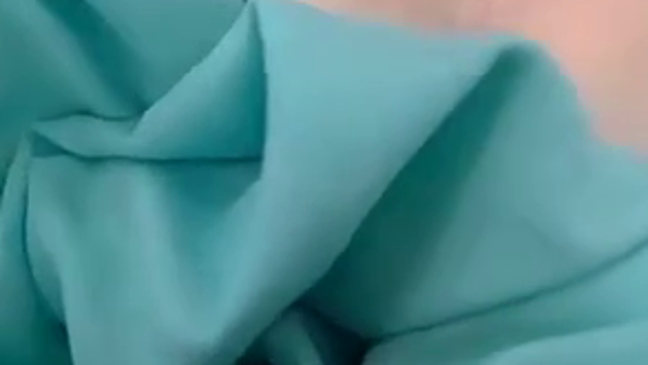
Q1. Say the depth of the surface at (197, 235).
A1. 95 mm

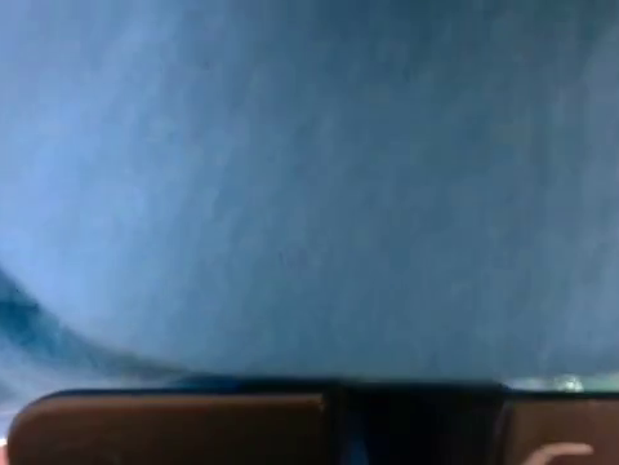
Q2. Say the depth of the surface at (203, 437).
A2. 36 mm

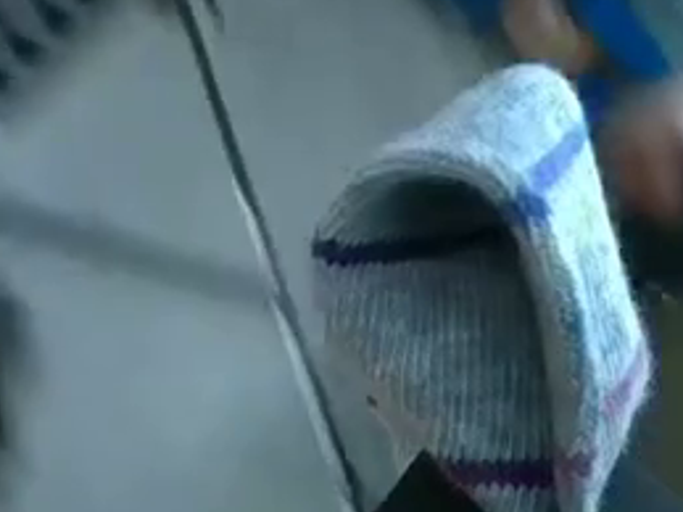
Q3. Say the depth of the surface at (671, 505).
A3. 74 mm

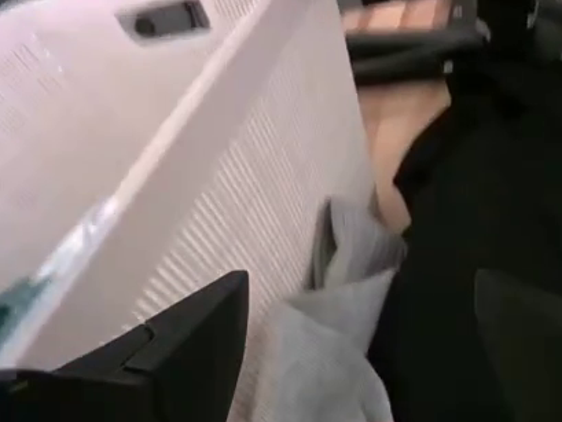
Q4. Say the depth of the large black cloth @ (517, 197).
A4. 275 mm

